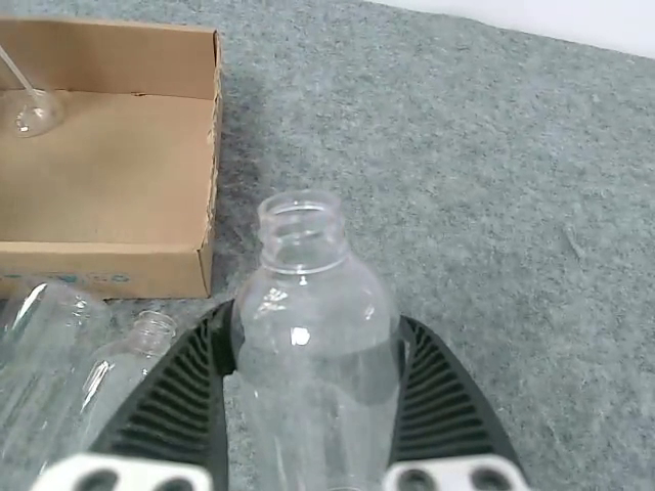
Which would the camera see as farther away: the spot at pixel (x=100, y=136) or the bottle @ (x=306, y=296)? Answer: The spot at pixel (x=100, y=136).
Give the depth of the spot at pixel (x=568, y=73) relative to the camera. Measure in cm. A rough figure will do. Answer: 38 cm.
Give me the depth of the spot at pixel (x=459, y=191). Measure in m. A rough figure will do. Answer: 0.31 m.
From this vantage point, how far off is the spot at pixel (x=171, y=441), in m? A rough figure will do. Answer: 0.09 m.
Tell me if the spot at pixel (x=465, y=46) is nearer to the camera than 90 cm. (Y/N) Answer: Y.
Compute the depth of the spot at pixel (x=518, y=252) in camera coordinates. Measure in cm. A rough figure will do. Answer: 29 cm.
